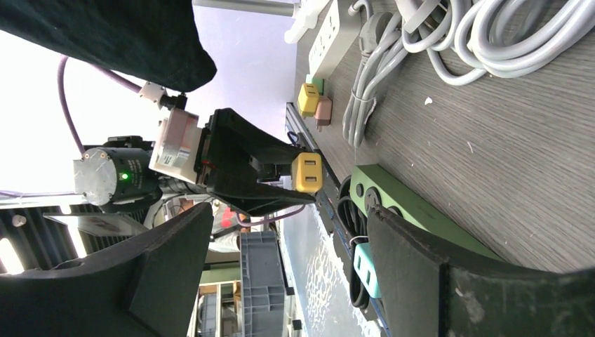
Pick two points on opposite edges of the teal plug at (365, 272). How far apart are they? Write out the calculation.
Real span ≈ 3.9 cm
Edge pixels: (359, 244), (371, 297)
Apparent span = √((371 - 359)² + (297 - 244)²) = 54 px
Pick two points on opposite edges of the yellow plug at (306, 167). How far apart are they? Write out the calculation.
Real span ≈ 4.2 cm
Edge pixels: (306, 152), (306, 192)
Apparent span = 192 - 152 = 40 px
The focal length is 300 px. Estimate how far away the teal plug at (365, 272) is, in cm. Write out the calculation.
Depth = focal length × real span / apparent span = 300 × 3.9 / 54 = 21.7 cm
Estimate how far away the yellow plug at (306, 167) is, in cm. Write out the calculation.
Depth = focal length × real span / apparent span = 300 × 4.2 / 40 = 31.5 cm
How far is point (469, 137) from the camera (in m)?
0.223
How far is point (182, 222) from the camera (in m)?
0.113
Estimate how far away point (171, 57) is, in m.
0.246
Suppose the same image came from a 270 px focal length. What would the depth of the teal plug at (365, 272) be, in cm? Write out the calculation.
Depth = focal length × real span / apparent span = 270 × 3.9 / 54 = 19.5 cm
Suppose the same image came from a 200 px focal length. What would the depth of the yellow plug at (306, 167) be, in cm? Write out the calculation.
Depth = focal length × real span / apparent span = 200 × 4.2 / 40 = 21.0 cm
